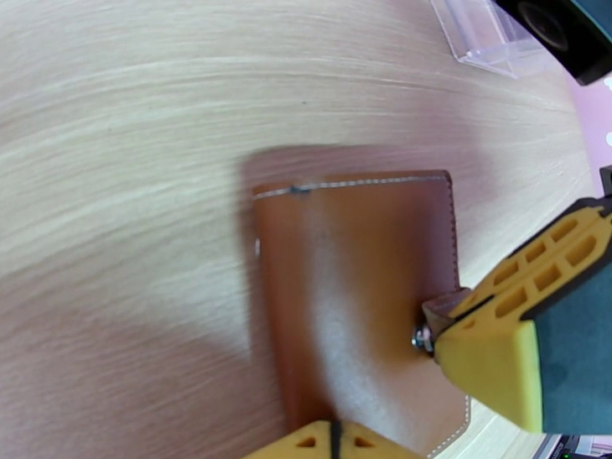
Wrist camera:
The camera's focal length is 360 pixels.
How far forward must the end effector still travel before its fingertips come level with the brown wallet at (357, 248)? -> 0.032 meters
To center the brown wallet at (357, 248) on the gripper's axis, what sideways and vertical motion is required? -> 0.006 meters to the right, 0.042 meters up
